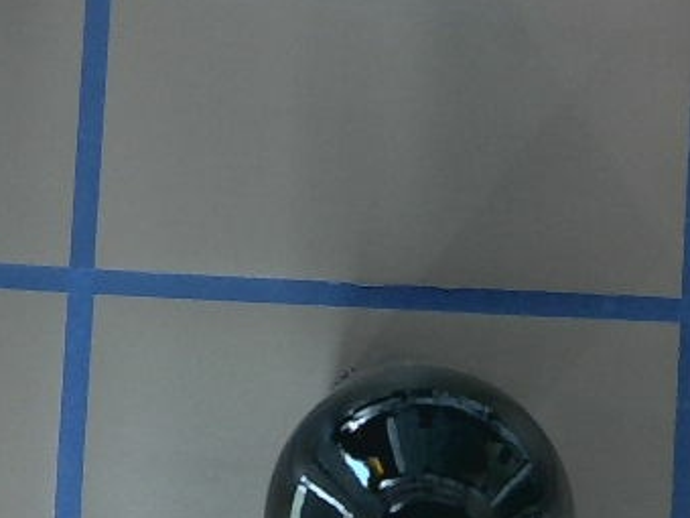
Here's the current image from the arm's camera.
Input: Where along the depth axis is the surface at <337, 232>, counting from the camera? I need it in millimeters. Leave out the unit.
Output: 370
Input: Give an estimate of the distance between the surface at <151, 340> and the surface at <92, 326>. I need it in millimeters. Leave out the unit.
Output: 24
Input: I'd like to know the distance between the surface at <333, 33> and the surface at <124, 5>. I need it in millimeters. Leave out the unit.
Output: 83
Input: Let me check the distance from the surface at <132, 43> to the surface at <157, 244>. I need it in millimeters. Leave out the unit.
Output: 80
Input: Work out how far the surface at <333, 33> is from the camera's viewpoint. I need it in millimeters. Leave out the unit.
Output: 373
